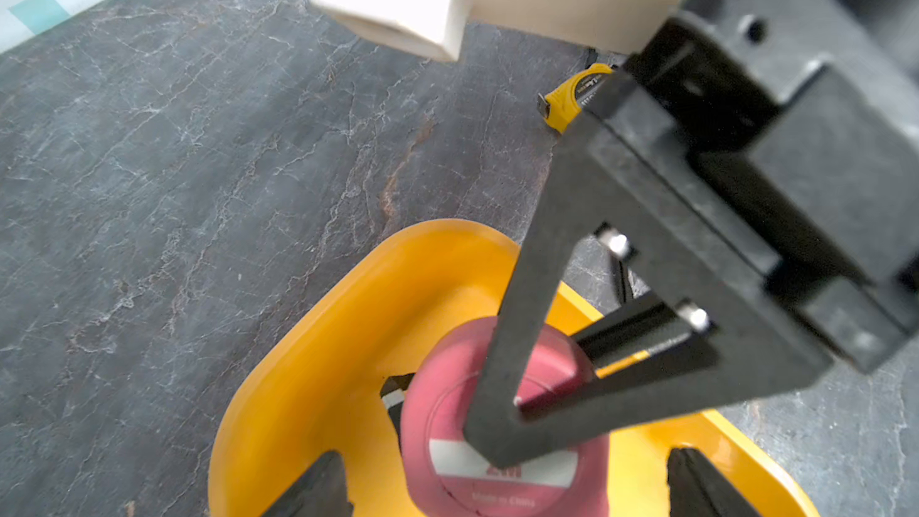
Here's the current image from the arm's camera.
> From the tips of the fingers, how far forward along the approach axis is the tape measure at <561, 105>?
24.1 centimeters
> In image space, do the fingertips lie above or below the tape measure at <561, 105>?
Below
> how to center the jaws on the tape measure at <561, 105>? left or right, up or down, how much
Right: 4.2 centimeters, up: 3.3 centimeters
